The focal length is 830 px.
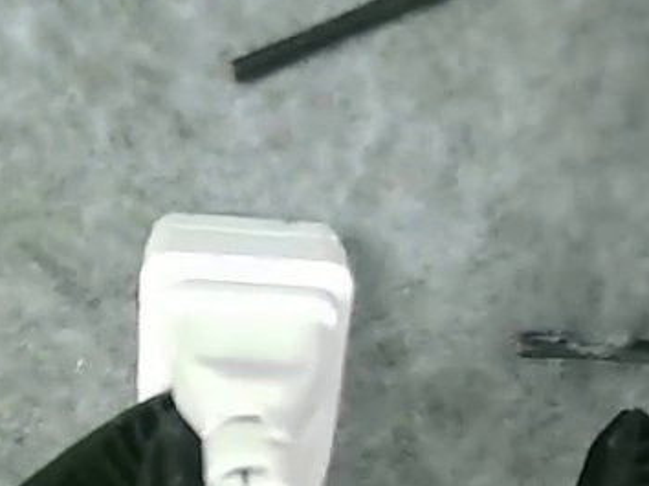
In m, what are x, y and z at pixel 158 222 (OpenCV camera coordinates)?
(-0.026, -0.003, 0.127)

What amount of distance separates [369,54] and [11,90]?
5.3cm

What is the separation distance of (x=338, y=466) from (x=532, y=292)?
45 millimetres

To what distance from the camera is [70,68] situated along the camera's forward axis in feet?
0.390

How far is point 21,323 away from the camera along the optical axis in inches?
5.19

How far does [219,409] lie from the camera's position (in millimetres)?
110

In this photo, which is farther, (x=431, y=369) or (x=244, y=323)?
(x=431, y=369)

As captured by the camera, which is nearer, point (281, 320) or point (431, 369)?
point (281, 320)

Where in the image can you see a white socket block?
(237, 255)

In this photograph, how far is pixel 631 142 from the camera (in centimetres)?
13.2

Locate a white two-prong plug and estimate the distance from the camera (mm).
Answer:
[248, 380], 111 mm

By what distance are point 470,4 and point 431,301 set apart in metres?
0.046

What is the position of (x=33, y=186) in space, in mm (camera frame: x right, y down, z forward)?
(-44, -9, 124)

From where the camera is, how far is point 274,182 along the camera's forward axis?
12.8 cm

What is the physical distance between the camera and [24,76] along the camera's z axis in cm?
11.8

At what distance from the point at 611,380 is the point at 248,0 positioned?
0.287 feet

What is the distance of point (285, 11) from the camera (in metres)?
0.119

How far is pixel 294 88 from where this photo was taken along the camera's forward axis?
124mm
